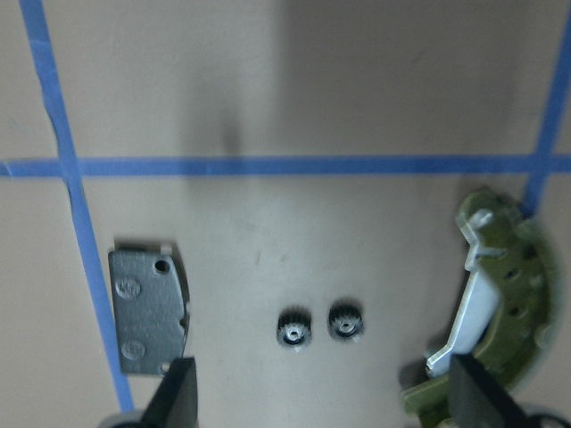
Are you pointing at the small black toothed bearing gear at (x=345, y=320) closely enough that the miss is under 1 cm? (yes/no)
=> no
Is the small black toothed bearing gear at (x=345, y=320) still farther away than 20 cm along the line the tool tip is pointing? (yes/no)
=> no
